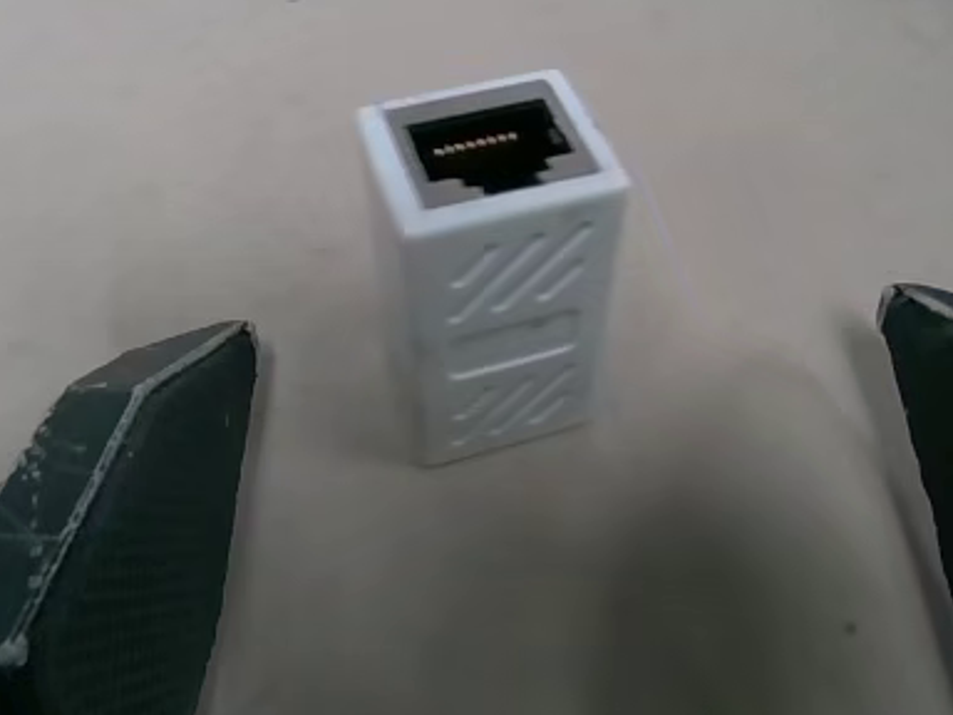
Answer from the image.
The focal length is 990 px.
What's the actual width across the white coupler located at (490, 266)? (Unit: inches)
0.8 inches.

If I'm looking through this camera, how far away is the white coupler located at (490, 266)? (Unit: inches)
3.4 inches.

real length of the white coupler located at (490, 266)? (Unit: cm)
3.7 centimetres.

